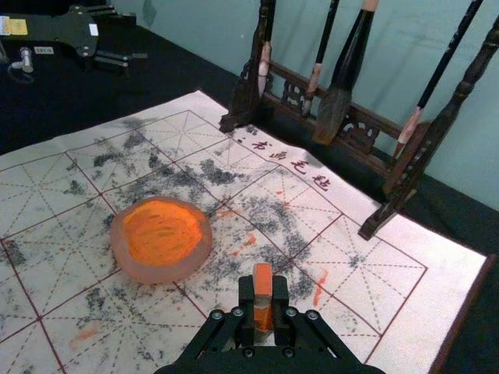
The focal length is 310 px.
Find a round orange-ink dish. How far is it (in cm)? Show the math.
Pixel: (161, 239)
Endpoints: (111, 245), (211, 234)
Apparent span = sqrt((211 - 111)^2 + (245 - 234)^2) = 101 px
Actual span ≈ 9.3 cm
Depth = focal length * actual span / apparent span = 310 * 9.3 / 101 = 28.5 cm
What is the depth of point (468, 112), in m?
0.367
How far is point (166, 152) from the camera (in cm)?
41.4
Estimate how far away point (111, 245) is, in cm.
29.9
